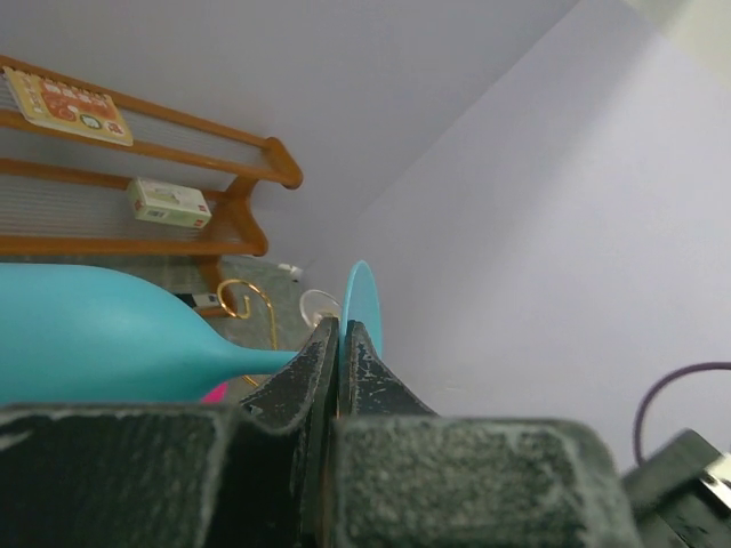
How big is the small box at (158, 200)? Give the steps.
True size: about 11.6 cm
Opposite edges: (128, 196), (208, 209)
Apparent size = sqrt((208 - 128)^2 + (209 - 196)^2) = 81 px
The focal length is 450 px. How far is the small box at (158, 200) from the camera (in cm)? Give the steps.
Distance = focal length * true size / apparent size = 450 * 11.6 / 81 = 64.4 cm
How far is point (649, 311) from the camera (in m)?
0.734
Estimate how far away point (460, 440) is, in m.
0.035
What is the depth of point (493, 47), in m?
0.819
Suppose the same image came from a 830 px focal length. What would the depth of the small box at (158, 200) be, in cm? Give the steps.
Distance = focal length * true size / apparent size = 830 * 11.6 / 81 = 118.9 cm
